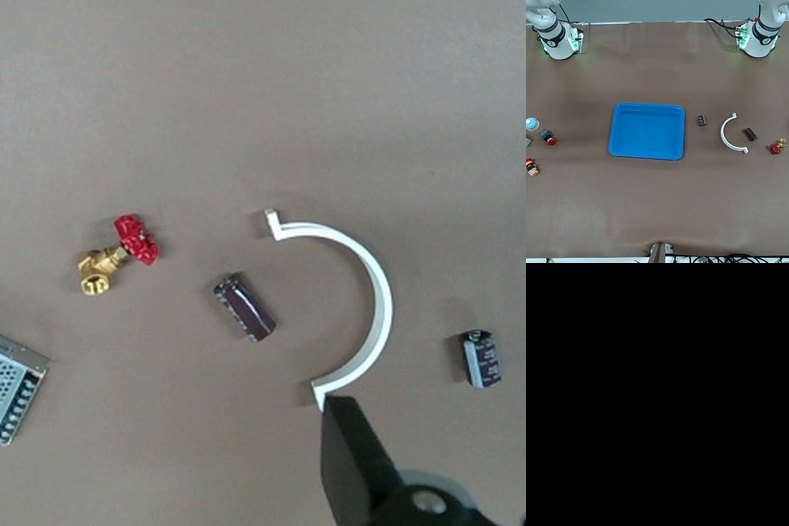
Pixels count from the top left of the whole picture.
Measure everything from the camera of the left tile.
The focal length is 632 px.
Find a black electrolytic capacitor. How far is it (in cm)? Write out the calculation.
Position in the image: (481, 359)
Endpoints: (474, 329), (487, 386)
Span in the image = sqrt((487 - 474)^2 + (386 - 329)^2) = 58 px
True span ≈ 5.4 cm
Depth = focal length * true span / span in the image = 632 * 5.4 / 58 = 58.8 cm
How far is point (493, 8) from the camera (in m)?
0.577
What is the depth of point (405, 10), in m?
0.576
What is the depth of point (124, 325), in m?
0.607
